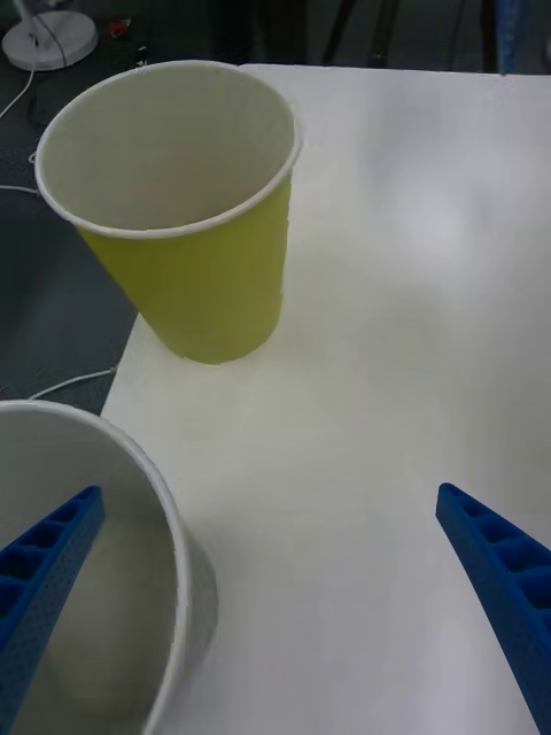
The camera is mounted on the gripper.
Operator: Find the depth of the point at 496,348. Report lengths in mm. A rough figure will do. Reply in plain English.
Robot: As far as I can tell, the point at 496,348 is 515 mm from the camera.
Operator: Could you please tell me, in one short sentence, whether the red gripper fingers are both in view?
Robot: Both gripper fingers are in view, but they are blue rather than red.
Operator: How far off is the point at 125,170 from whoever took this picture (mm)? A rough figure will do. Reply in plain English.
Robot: The camera's distance to the point at 125,170 comes out to 440 mm.
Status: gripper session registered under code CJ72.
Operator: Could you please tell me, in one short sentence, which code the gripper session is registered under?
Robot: The gripper session is registered under code CJ72.
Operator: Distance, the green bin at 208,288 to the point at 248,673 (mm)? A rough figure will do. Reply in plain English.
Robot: The distance from the green bin at 208,288 to the point at 248,673 is 327 mm.
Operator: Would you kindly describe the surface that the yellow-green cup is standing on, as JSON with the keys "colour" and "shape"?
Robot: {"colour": "white", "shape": "flat"}
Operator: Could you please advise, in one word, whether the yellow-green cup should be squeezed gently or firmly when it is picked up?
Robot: Gently
